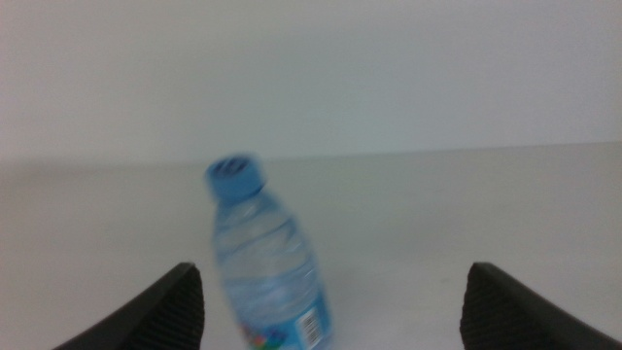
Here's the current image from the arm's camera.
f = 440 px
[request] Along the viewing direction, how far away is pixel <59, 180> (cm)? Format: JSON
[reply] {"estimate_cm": 65.9}
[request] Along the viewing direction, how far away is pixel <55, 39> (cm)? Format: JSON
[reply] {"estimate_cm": 56.9}
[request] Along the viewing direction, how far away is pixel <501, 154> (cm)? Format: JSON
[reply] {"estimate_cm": 51.5}
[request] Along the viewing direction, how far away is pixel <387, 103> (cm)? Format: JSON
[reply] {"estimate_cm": 52.2}
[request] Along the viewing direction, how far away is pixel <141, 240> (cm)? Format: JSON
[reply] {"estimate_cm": 49.3}
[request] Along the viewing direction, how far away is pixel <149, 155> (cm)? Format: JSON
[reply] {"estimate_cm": 64.8}
